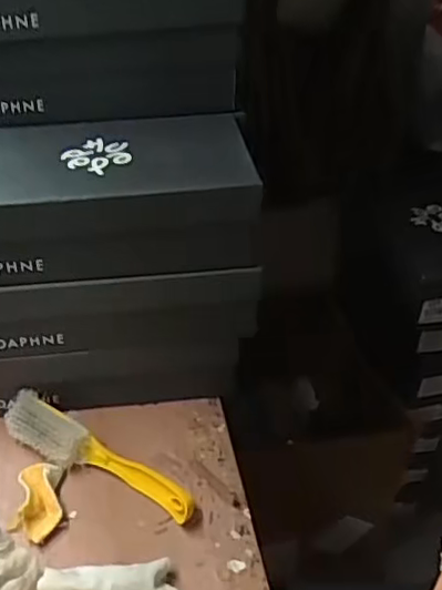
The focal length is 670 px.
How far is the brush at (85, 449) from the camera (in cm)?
70.7
